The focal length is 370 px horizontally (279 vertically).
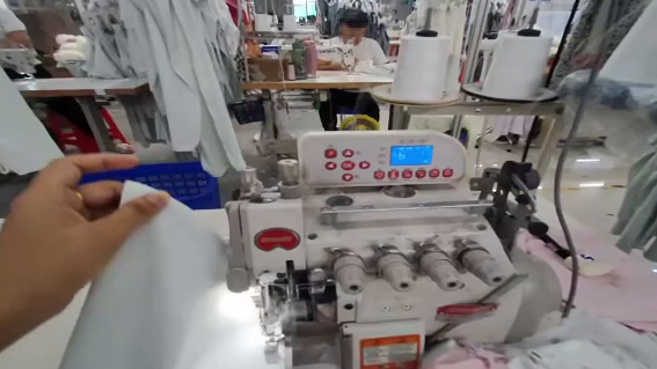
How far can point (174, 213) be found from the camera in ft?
0.940

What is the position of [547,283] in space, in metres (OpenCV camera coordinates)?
(0.218, 0.130, 0.354)

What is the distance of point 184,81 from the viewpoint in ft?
2.997

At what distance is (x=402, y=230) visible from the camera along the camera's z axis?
294mm

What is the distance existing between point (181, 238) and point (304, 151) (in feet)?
0.443

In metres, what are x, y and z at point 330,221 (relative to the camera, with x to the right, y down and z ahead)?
(0.002, 0.039, 0.301)

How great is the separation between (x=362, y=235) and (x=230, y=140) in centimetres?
84.7

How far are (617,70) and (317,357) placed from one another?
1.722ft

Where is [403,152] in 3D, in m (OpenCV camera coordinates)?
(0.069, -0.038, 0.335)

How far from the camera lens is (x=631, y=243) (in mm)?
812

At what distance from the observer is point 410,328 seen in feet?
1.001

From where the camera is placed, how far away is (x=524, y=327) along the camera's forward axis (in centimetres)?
37.1

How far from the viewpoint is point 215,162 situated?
1.079m

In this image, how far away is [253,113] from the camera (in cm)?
228.3

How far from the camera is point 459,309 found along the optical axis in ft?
1.067
